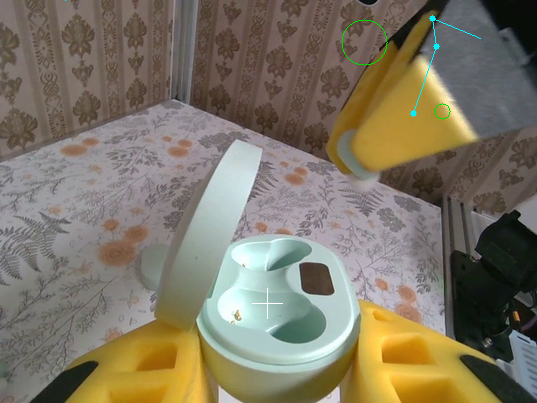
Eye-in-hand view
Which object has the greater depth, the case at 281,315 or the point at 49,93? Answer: the point at 49,93
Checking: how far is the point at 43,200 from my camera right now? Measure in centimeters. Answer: 46.6 cm
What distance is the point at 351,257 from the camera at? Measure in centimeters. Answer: 51.7 cm
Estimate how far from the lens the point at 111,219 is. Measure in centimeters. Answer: 46.8 cm
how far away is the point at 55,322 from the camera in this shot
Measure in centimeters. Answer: 33.5 cm
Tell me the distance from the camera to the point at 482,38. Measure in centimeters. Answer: 11.1 cm
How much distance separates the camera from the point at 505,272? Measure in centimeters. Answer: 42.8 cm
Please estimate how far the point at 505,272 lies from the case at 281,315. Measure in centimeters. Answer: 46.9 cm
